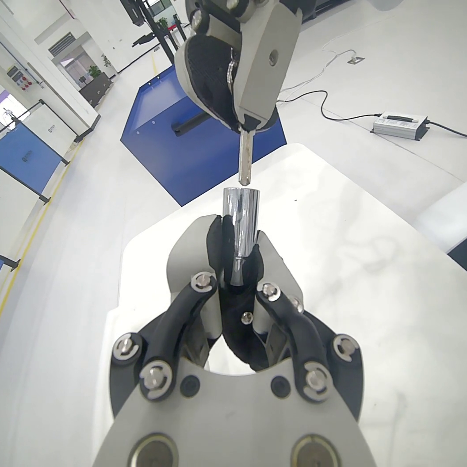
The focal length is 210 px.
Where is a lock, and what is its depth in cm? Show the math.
Pixel: (239, 221)
Endpoints: (237, 258), (241, 188)
Apparent size = √((241 − 237)² + (258 − 188)²) = 70 px
Real size ≈ 3.6 cm
Depth = focal length × real size / apparent size = 210 × 3.6 / 70 = 10.8 cm
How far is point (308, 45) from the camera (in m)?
2.605
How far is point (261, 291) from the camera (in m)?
0.089
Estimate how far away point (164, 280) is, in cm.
49.3
